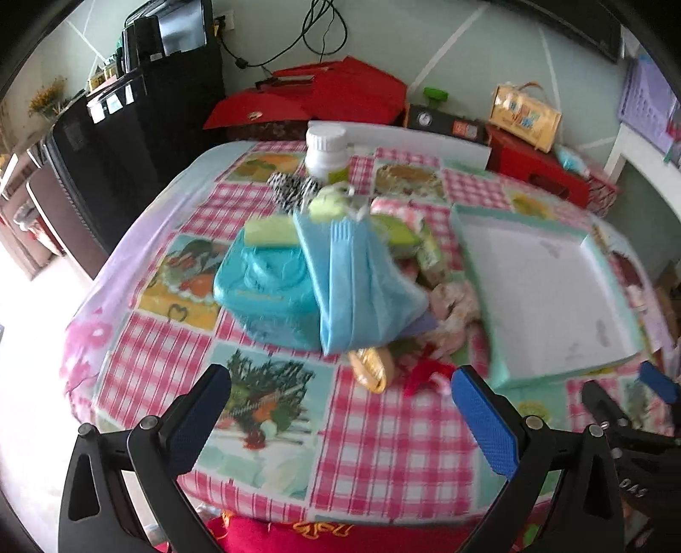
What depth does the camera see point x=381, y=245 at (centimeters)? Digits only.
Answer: 16.7
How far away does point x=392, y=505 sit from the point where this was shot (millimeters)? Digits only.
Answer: 138
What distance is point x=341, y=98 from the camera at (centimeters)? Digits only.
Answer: 43.4
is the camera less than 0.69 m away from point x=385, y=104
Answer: yes
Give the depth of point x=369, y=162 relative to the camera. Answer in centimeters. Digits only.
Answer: 40.9
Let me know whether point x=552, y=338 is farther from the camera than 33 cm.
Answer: no
